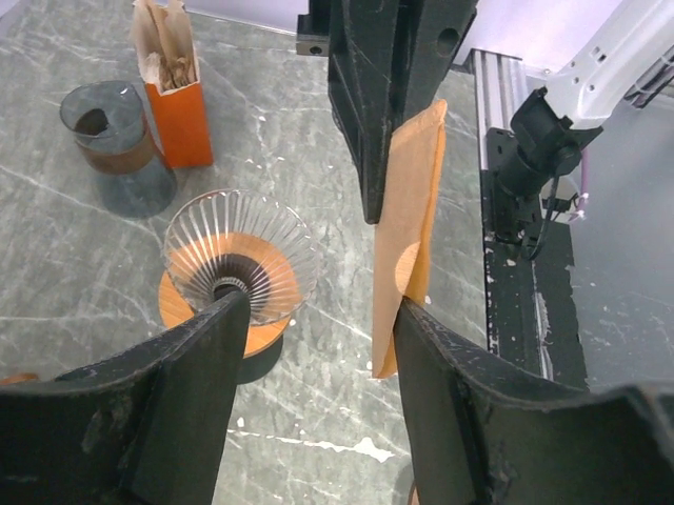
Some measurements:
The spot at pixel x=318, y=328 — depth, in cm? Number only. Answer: 45.1
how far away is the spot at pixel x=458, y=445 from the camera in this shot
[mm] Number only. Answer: 81
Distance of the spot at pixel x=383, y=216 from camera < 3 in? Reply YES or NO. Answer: NO.
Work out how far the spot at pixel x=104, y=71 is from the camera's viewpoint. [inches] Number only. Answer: 22.7
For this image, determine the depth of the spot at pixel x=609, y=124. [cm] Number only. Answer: 68.4
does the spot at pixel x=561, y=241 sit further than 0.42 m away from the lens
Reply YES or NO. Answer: YES.
